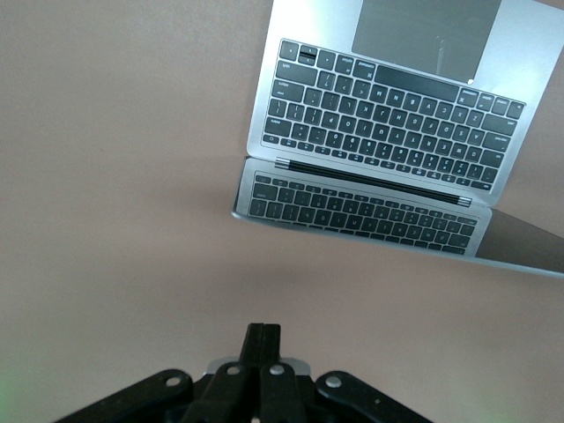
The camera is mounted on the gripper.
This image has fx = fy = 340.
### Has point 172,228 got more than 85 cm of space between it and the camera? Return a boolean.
false

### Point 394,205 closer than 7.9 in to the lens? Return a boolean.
false

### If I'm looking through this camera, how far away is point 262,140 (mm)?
Approximately 358 mm.

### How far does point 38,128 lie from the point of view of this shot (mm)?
I'd say 340 mm.

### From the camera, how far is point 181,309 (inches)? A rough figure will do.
About 16 in.

